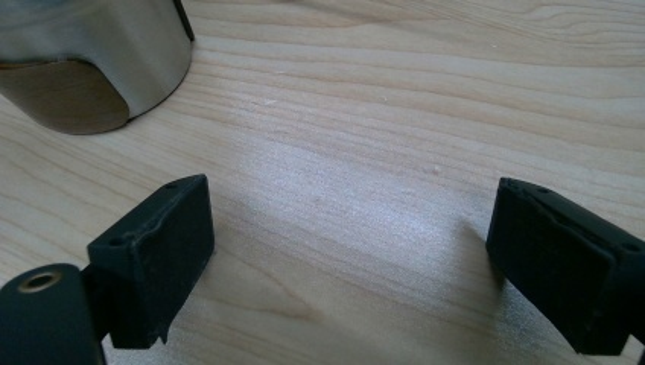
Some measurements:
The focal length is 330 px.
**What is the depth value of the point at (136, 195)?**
107 mm.

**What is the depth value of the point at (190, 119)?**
121 mm.

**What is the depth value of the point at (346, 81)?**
129 mm.

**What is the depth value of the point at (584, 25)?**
144 mm.

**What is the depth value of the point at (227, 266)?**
97 mm.

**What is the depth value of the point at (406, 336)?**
88 mm.

